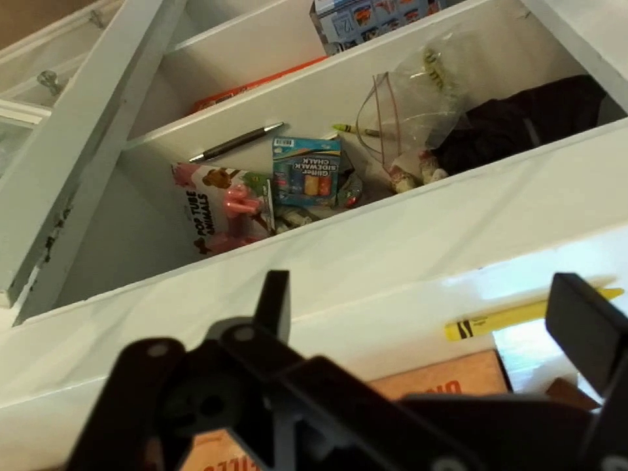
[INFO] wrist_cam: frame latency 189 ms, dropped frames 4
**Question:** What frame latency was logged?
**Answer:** 189 ms

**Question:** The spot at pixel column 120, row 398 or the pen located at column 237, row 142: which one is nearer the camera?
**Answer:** the spot at pixel column 120, row 398

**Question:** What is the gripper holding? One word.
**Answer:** Nothing

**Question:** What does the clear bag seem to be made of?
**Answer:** Thin, transparent plastic

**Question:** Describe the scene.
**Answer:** An open white drawer holds small items, including a dark pen, a pack of pop tube animals, a box of glitter sidewalk chalk, a clear plastic bag and some black fabric. In front of it, a yellow crayon and orange boxes lie on a white surface. Parts of a black gripper show at the bottom of the view.

